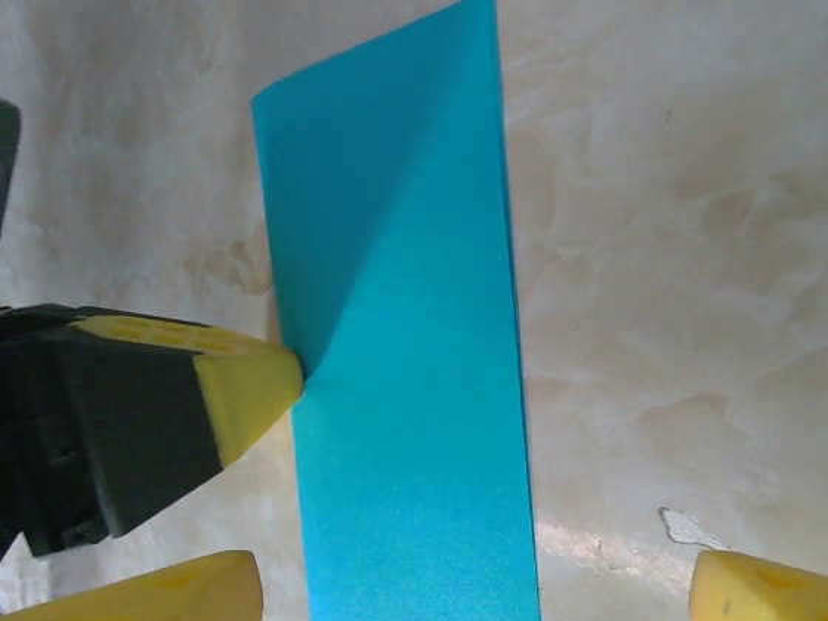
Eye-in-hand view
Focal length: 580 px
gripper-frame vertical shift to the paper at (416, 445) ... 2.5 cm down
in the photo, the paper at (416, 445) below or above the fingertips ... Above
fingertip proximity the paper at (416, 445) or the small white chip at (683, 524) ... The small white chip
